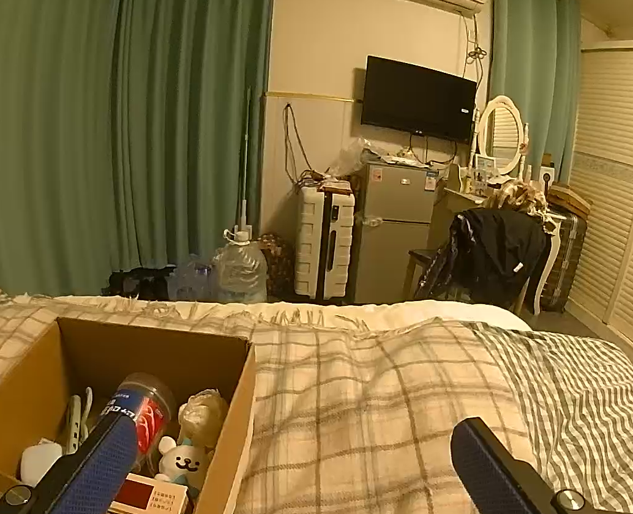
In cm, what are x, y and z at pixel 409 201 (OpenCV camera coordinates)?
(50.2, -30.9, 199.0)

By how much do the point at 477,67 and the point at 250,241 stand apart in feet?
6.224

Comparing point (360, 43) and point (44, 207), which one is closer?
point (44, 207)

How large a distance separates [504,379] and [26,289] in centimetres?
154.7

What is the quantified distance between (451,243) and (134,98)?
1948 millimetres

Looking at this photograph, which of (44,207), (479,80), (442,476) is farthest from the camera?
(479,80)

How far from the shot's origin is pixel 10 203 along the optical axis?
3.370 ft

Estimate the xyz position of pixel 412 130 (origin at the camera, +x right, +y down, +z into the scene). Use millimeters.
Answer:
(590, -790, 2200)

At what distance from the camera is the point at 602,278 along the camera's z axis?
2.008m

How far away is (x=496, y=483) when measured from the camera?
7.2 cm

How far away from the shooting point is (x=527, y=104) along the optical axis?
2.167 m

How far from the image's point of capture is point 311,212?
6.221 feet

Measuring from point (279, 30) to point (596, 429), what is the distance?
2357 mm

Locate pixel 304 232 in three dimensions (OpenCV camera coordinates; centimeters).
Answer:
(-6.0, -12.4, 193.6)

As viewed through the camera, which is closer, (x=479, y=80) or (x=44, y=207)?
(x=44, y=207)

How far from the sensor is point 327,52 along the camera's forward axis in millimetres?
2052

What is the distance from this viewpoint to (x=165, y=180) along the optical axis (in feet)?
7.216

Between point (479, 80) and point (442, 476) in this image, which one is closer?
point (442, 476)

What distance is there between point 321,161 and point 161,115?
3.338 ft

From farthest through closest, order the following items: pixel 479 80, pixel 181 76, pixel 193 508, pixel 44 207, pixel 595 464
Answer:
pixel 479 80
pixel 181 76
pixel 44 207
pixel 595 464
pixel 193 508

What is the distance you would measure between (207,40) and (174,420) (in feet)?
7.273

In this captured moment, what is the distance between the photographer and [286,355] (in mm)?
462

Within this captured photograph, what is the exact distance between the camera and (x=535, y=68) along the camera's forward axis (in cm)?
210.2
